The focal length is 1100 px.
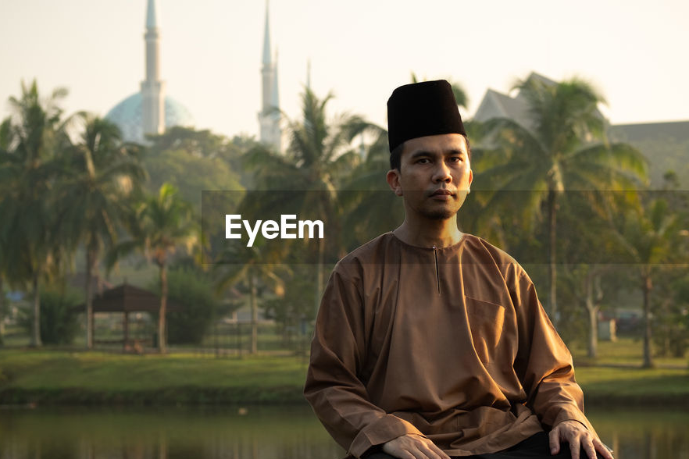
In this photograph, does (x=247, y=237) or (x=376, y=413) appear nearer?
(x=376, y=413)

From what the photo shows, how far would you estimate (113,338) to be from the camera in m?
40.9

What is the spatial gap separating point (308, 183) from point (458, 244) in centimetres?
2613

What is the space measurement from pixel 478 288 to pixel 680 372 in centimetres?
2540

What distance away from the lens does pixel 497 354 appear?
2311 mm

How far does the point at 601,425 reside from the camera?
22149 mm

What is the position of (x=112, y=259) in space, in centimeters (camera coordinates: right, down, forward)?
(-656, 85, 3131)

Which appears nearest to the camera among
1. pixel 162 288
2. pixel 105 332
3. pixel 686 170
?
pixel 162 288

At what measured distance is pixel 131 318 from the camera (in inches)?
2083

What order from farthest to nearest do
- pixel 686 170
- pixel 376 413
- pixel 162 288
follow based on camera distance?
pixel 686 170 → pixel 162 288 → pixel 376 413

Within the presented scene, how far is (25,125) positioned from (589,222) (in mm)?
17157

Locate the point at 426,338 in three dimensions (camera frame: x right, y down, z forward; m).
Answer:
(0.17, 0.22, 2.26)

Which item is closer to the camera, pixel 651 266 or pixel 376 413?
pixel 376 413

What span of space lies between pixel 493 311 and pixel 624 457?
17.5 m

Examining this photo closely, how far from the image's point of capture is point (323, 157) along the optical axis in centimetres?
2877

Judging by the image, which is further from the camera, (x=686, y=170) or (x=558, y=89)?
(x=686, y=170)

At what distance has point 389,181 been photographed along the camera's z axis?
8.25 feet

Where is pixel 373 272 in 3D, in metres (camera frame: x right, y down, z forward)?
(0.06, 0.09, 2.33)

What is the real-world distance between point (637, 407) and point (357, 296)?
22.9 m

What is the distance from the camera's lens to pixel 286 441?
22081mm

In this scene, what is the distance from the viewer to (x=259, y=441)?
21897 millimetres

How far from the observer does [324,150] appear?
28.8 metres

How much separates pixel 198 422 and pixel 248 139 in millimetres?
44100
